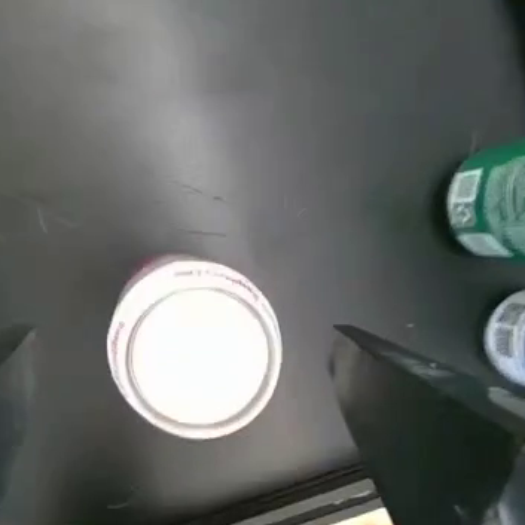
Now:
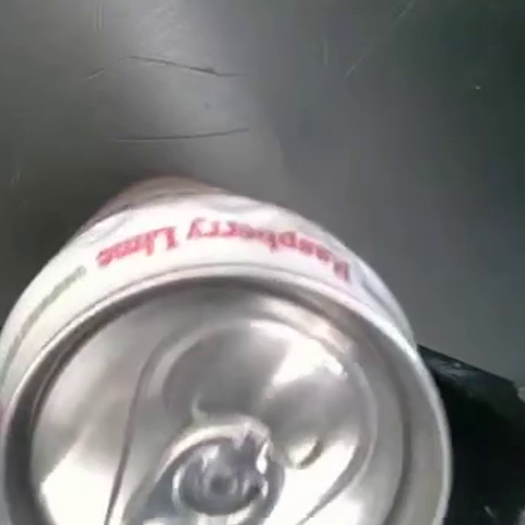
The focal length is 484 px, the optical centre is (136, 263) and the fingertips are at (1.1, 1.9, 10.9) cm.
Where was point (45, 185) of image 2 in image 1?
[111, 244]
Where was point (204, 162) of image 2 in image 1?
[207, 249]
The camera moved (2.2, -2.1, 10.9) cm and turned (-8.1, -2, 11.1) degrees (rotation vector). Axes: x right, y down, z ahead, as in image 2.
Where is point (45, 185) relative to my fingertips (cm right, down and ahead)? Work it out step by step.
In image 1: (111, 244)
Lens distortion: small
Without the rotation = (111, 244) rotated by (8.1, 2, -11.1) degrees = (118, 179)
Shift in x = 118 - 45 = 73 px
Pixels from centre = 118 - 136 = -18 px
Depth = (focal length * move right - pixels from centre * move ahead) / shift = (484 * 2.2 - (-18) * 10.9) / 73 = (1064.8 - (-196.2)) / 73 = 1261 / 73 = 17.3 cm
Right of the camera = (x - centre x) * depth / focal length = (45 - 136) * 17.3 / 484 = -3.3 cm
Down from the camera = (y - centre y) * depth / focal length = (185 - 263) * 17.3 / 484 = -2.8 cm
From the fingertips = (right, down, depth) - fingertips = (-3.3, -2.8, 17.3) - (1.1, 1.9, 10.9) = (-4.4, -4.7, 6.4) cm
Would closing now pinch that exact spot? no
